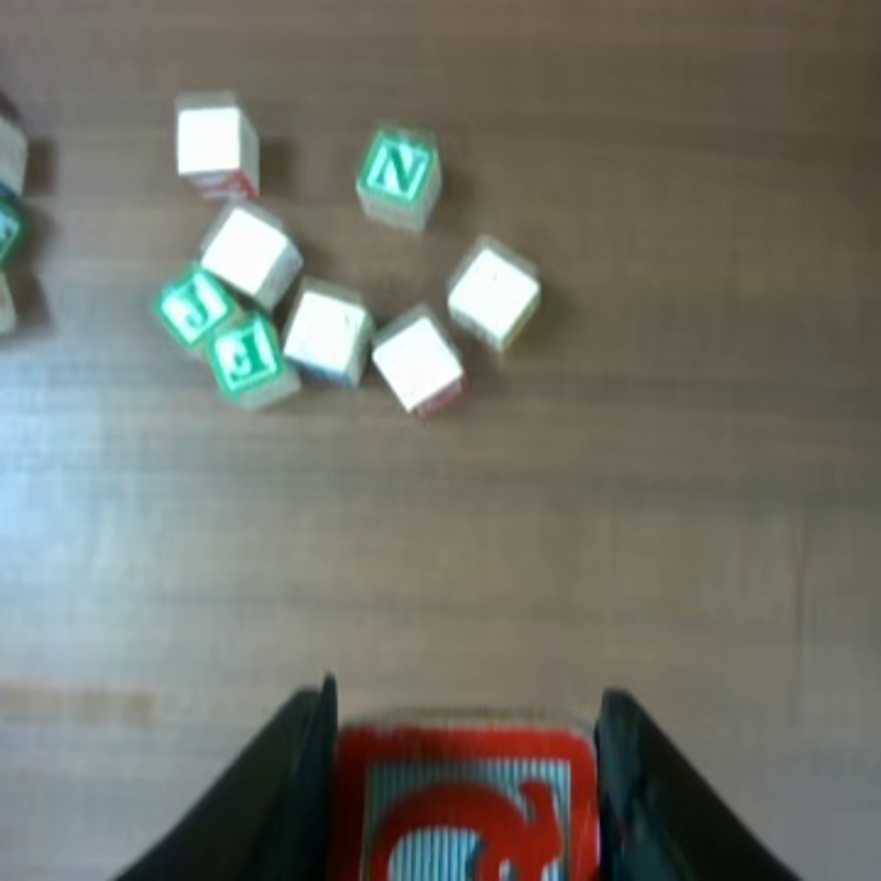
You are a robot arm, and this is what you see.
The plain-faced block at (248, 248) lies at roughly 35.6cm from the camera.
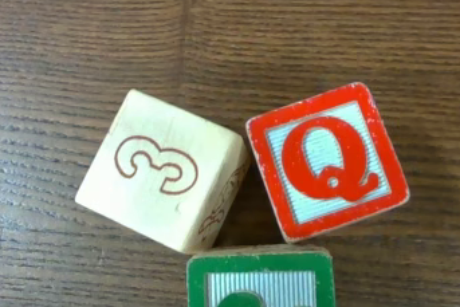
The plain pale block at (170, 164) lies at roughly 10.0cm from the camera.
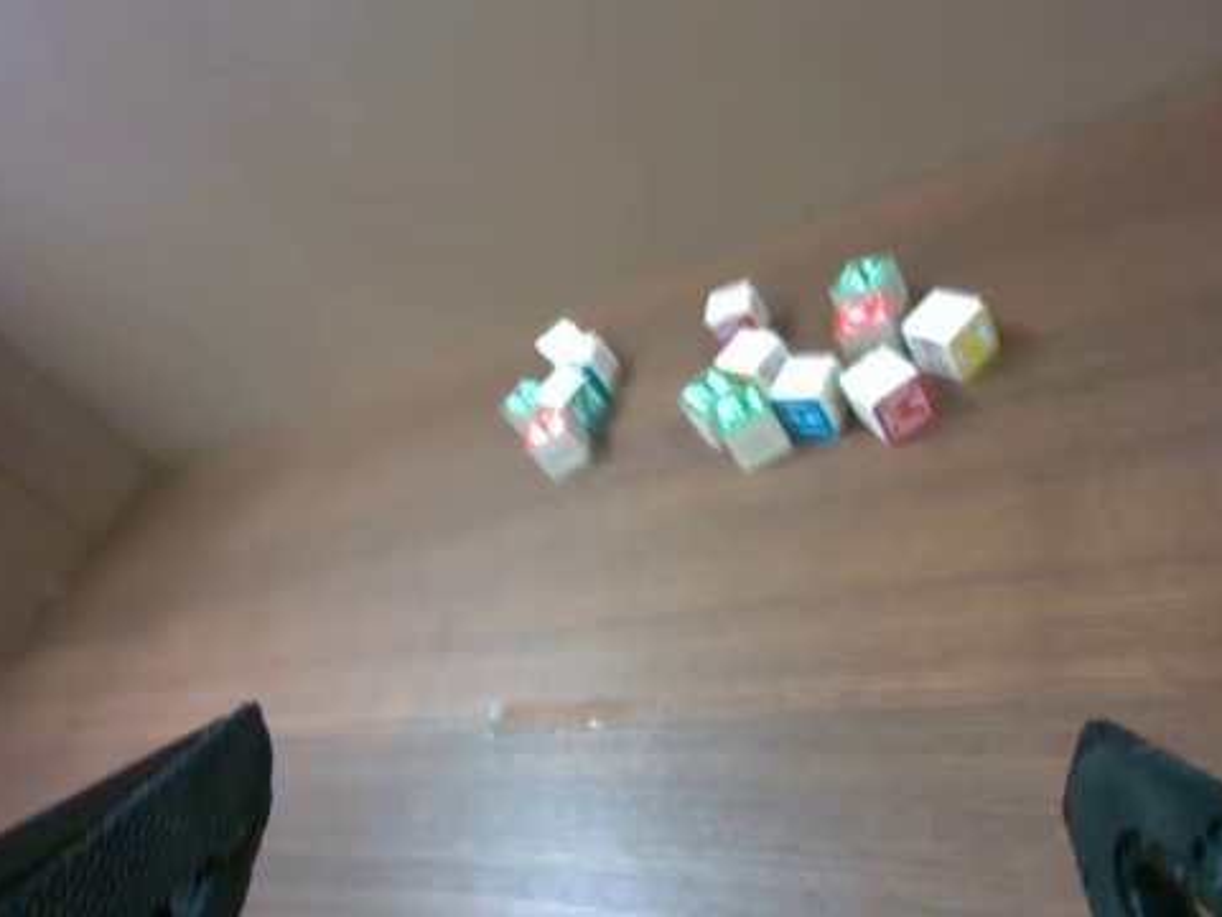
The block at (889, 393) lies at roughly 39.3cm from the camera.
